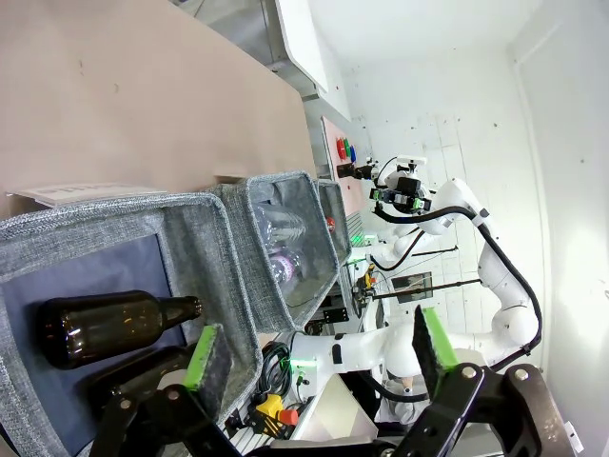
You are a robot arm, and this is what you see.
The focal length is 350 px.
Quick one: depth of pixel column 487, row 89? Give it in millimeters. 3091 millimeters.
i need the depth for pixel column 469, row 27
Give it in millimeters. 2453 millimeters.
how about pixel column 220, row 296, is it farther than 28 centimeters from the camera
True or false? True.
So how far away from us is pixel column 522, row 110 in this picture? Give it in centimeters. 300.3 centimeters.
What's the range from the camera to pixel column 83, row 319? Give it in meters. 0.223 meters.
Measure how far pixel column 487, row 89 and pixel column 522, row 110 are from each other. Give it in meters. 0.451 meters.
